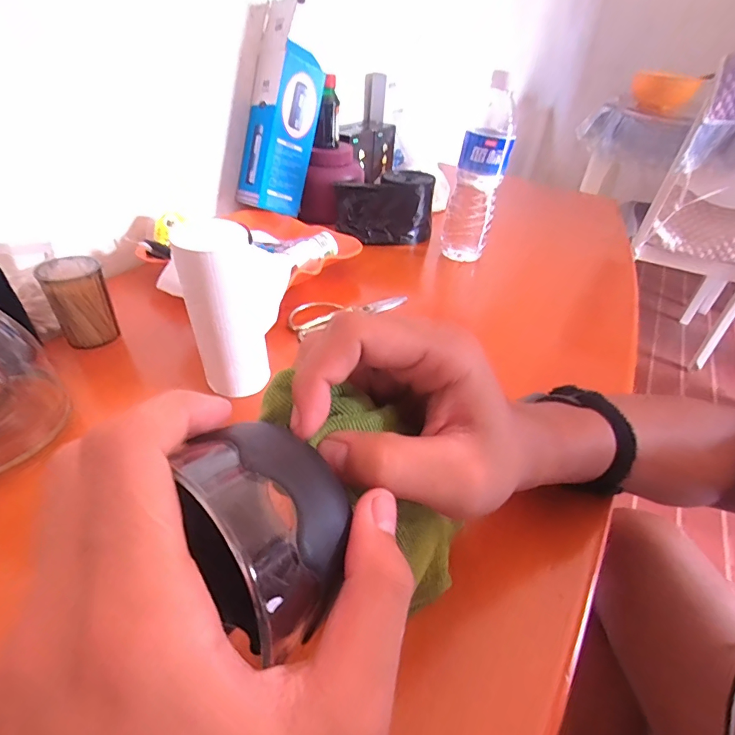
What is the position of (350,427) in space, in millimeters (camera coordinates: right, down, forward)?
(-7, 24, 169)

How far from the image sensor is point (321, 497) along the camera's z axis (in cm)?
13.2

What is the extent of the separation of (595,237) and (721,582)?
0.81 meters

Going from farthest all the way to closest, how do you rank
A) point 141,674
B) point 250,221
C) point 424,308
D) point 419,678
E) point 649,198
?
point 649,198
point 424,308
point 250,221
point 419,678
point 141,674

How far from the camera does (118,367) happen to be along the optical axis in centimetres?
44.3

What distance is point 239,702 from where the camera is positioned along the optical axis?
0.10 meters

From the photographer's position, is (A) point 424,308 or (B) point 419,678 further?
(A) point 424,308

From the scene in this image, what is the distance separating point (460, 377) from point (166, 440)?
105 mm

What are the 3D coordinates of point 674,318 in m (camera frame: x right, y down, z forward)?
(1.454, -0.233, 2.027)

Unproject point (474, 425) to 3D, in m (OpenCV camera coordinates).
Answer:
(0.043, 0.023, 0.170)

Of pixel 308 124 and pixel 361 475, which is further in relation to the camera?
pixel 308 124

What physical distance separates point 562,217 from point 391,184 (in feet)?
1.81

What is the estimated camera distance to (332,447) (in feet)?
0.53

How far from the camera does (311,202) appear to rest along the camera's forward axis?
0.68 meters

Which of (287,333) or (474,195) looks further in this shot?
(474,195)

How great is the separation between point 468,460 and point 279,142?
58.2 cm

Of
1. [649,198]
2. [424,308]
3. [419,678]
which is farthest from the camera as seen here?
[649,198]

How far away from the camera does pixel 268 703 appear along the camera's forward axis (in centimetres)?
10.0

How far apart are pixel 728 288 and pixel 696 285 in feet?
0.55

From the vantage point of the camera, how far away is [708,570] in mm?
398

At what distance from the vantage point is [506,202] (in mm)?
1015

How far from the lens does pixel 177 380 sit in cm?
49.0

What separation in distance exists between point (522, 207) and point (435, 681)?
3.220 ft
